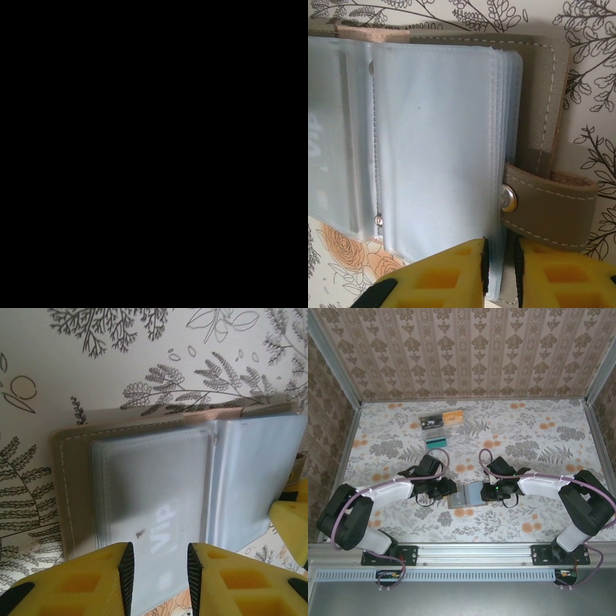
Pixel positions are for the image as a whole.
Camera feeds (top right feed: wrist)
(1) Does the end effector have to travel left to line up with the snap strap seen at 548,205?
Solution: no
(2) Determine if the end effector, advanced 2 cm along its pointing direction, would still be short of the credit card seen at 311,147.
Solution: yes
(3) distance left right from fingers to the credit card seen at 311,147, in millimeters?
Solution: left: 96 mm
